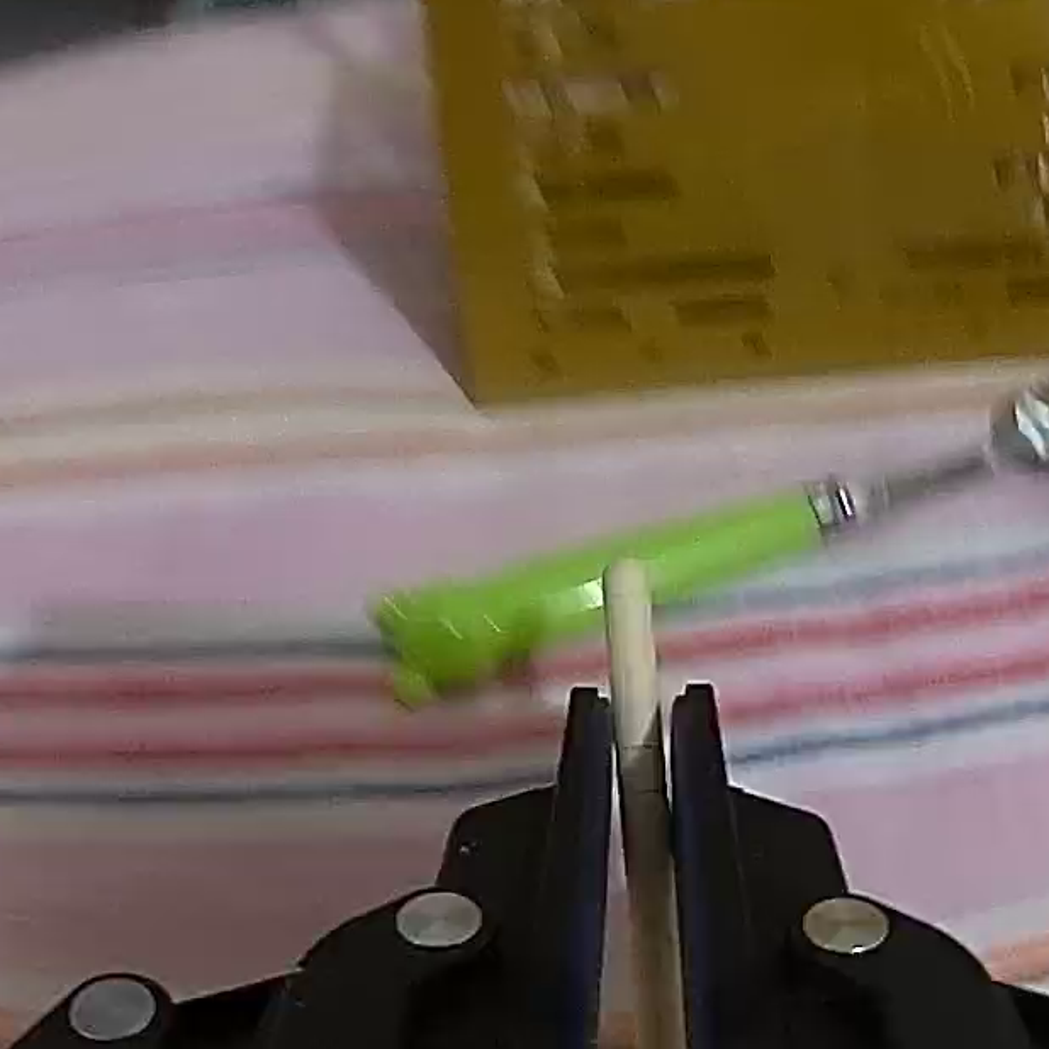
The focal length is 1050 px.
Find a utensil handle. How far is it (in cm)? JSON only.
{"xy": [454, 635], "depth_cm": 17.4}
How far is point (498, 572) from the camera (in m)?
0.192
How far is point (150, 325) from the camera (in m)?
0.238
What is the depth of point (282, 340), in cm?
23.6
